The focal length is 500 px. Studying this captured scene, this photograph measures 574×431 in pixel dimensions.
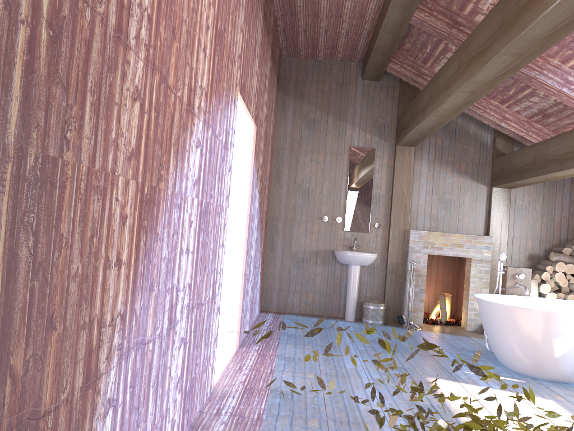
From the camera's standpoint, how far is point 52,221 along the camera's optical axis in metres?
1.14

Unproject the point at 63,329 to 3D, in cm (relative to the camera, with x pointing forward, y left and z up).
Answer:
(123, 55, -28)

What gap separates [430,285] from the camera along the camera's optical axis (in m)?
8.14

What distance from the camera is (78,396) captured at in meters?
1.35

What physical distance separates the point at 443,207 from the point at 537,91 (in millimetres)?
2034

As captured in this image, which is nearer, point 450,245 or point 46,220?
point 46,220

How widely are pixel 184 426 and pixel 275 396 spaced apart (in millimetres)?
918

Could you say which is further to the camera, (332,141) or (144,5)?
(332,141)

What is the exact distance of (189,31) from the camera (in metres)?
2.18

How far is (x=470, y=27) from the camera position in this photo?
4.84 meters

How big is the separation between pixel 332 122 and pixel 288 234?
1.71 m

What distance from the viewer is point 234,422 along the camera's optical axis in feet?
9.73

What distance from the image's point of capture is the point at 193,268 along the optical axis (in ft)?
8.62

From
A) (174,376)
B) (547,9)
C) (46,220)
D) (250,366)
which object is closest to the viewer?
(46,220)

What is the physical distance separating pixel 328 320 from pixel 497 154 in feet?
10.8

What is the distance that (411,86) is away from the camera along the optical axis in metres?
6.97

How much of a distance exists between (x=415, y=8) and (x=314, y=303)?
4013 millimetres

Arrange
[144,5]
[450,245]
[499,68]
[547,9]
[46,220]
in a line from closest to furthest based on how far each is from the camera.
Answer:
[46,220], [144,5], [547,9], [499,68], [450,245]

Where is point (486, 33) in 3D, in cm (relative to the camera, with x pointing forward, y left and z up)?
(362, -146, 132)

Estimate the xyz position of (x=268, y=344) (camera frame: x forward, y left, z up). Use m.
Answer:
(5.01, 0.18, -1.30)

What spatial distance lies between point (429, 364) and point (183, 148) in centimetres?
353

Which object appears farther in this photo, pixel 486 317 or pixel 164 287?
pixel 486 317

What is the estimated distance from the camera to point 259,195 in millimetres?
5608
